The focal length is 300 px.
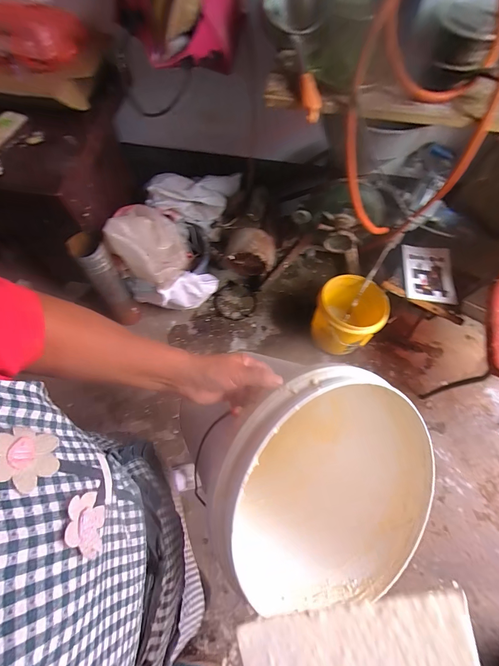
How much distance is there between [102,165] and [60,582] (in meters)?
1.181

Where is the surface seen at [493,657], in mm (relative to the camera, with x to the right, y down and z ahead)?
(773, 1025, 1005)

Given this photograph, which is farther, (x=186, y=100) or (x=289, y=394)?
(x=186, y=100)

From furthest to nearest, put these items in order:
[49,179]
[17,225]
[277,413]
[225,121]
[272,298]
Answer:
[272,298]
[225,121]
[17,225]
[49,179]
[277,413]

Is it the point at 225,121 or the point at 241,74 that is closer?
the point at 241,74

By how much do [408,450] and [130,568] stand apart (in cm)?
41.6

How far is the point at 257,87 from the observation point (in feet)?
2.887

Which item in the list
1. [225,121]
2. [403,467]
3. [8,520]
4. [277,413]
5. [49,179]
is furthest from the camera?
[225,121]

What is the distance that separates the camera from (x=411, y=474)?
18.59 inches

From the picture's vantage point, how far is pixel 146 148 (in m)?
1.221

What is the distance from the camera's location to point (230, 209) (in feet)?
4.018

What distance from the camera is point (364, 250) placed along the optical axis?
1.317 meters

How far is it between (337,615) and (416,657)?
0.060m

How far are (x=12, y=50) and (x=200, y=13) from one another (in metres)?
0.593

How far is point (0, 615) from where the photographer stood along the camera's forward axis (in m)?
0.147

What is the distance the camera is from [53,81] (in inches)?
32.15

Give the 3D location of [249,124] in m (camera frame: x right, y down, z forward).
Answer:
(0.000, -0.739, 1.045)

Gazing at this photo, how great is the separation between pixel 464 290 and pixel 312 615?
134.4cm

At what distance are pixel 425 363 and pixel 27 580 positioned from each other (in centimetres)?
162.1

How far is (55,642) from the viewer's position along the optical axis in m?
0.167

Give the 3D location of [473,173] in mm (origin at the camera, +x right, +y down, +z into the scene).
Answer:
(743, -531, 1000)

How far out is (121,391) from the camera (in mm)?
1262

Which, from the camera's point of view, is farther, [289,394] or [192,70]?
[192,70]
